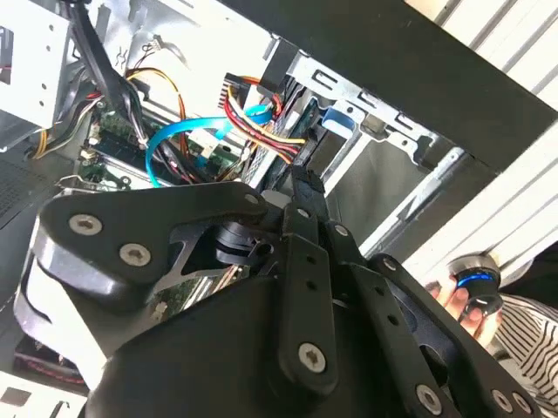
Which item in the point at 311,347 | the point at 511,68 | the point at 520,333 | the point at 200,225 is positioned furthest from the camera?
the point at 520,333

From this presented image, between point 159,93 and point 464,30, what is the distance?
0.921 feet

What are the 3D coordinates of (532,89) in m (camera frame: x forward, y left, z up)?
(0.322, -0.240, 0.112)

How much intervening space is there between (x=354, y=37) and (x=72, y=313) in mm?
140

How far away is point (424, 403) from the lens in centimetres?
6.4

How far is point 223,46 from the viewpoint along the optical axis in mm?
310

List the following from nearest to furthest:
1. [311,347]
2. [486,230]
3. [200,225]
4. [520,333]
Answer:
[311,347] → [200,225] → [486,230] → [520,333]

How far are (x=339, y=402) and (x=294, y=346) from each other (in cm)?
1.4

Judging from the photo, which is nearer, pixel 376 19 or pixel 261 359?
pixel 261 359

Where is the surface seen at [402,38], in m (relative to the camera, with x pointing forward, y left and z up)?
(0.143, -0.052, 0.070)

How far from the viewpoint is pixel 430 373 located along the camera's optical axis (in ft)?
0.24

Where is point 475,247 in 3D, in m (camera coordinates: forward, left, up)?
(0.437, -0.252, -0.051)

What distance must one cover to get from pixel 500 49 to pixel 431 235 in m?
0.22

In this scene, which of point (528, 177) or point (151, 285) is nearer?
point (151, 285)

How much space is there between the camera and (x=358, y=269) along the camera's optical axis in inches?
4.00

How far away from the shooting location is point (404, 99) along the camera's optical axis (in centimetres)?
15.7

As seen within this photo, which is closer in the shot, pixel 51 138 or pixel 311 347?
pixel 311 347

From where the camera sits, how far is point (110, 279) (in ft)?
0.21

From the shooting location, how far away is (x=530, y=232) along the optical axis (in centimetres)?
41.9

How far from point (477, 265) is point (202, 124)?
38.3 cm

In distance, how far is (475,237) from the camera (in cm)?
42.7

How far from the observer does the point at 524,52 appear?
0.30 meters

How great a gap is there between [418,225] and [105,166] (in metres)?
0.32
